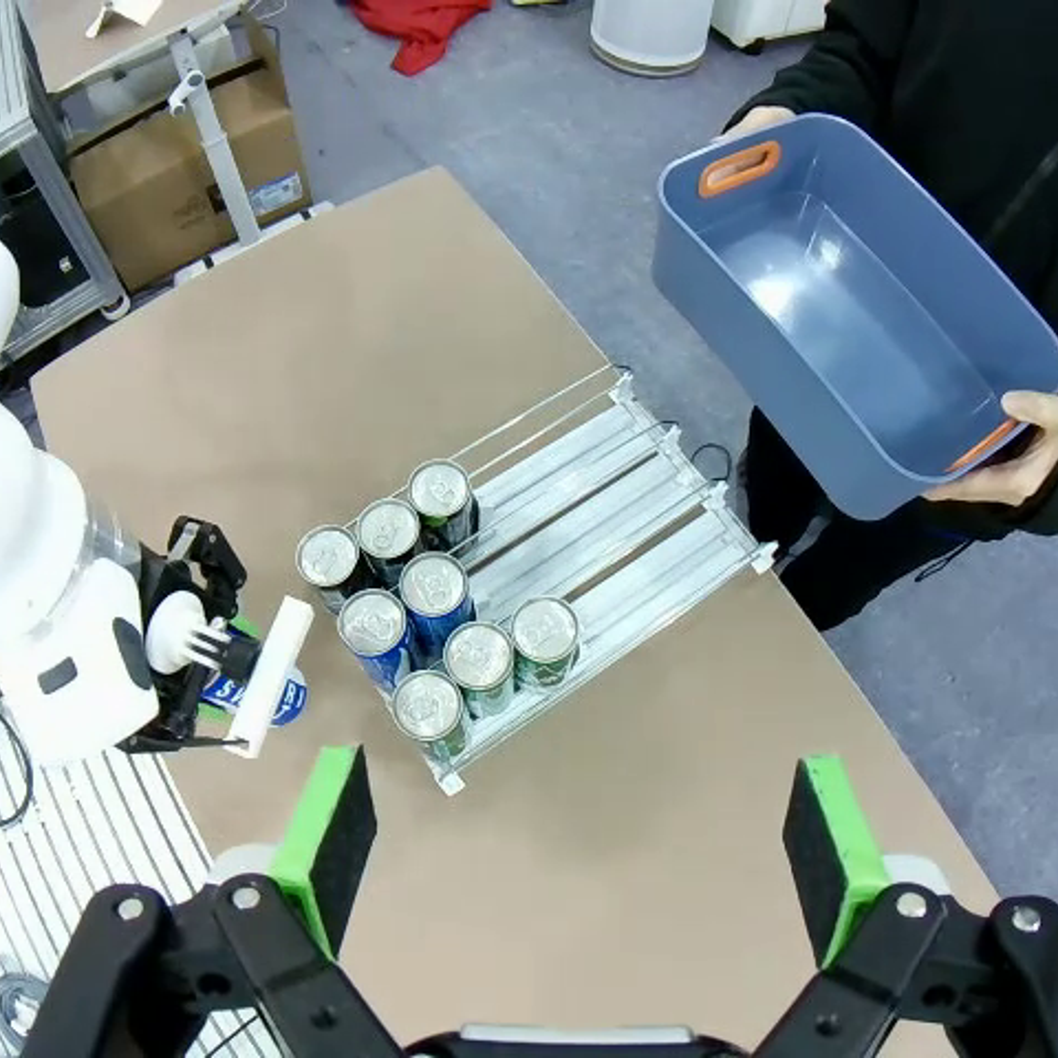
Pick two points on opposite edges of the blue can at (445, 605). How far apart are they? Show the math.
Physical size ≈ 4.8 cm
Edge pixels: (408, 614), (470, 599)
Size in pixels = √((470 − 408)² + (614 − 599)²) = 64 px
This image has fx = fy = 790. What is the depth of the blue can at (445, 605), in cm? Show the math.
Distance from the camera = focal length × physical size ÷ size in pixels = 790 × 4.8 ÷ 64 = 59.2 cm
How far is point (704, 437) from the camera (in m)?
1.85
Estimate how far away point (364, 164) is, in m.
2.10
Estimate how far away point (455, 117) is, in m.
2.19
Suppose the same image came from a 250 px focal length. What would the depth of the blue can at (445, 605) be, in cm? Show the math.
Distance from the camera = focal length × physical size ÷ size in pixels = 250 × 4.8 ÷ 64 = 18.8 cm
